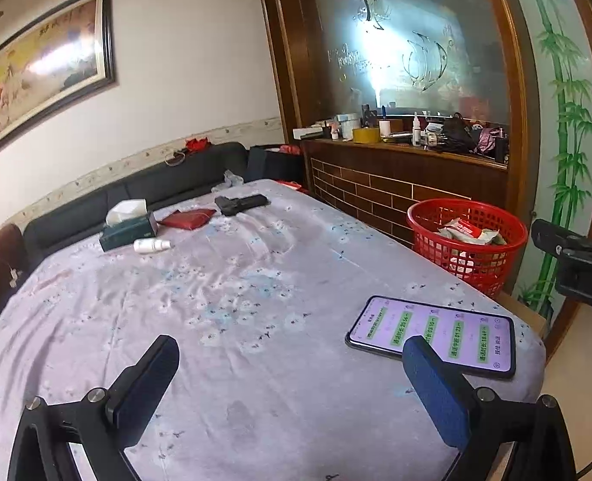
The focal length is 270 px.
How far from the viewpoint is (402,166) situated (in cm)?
78.7

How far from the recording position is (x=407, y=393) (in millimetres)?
170

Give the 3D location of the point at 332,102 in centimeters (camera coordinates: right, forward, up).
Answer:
(20.3, 131.4, 76.4)

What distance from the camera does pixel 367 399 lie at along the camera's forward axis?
0.571ft

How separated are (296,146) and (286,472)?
5.315 feet

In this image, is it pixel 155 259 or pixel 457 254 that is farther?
pixel 155 259

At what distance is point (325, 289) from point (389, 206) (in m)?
0.689

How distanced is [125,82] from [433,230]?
203.0 cm

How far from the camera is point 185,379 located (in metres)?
0.211

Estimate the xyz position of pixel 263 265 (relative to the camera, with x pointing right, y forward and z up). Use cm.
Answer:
(-4.7, 38.3, -3.6)

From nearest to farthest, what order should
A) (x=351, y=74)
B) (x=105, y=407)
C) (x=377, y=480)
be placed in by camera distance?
(x=105, y=407), (x=377, y=480), (x=351, y=74)

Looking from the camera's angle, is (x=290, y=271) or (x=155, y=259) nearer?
(x=290, y=271)

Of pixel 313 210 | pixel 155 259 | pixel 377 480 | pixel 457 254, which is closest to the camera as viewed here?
pixel 377 480

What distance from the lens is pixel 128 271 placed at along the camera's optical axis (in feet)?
1.414

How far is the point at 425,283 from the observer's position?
0.286 m

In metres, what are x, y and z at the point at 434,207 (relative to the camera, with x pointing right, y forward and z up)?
(0.258, 0.443, 0.066)

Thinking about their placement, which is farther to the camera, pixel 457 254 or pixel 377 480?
pixel 457 254

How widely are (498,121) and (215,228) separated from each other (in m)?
0.840

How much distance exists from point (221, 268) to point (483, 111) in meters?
0.838

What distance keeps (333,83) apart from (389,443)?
148.9 centimetres

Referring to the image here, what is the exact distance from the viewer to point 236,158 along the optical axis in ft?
5.389

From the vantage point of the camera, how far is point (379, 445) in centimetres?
13.6

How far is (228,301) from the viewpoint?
1.039 ft
